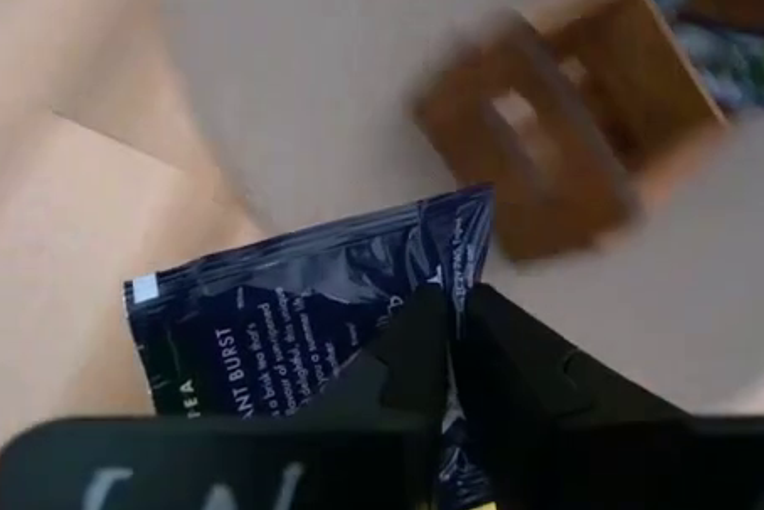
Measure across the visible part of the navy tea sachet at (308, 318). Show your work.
Physical size ≈ 6.6 cm
Opposite edges: (141, 364), (480, 271)
Apparent size = √((480 - 141)² + (364 - 271)²) = 352 px
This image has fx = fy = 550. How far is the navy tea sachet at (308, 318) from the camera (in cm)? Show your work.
Distance = focal length · physical size / apparent size = 550 · 6.6 / 352 = 10.3 cm
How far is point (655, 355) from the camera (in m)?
0.227
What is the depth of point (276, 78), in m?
0.189
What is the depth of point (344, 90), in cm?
19.8
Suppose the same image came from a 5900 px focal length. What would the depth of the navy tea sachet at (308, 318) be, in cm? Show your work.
Distance = focal length · physical size / apparent size = 5900 · 6.6 / 352 = 110.6 cm
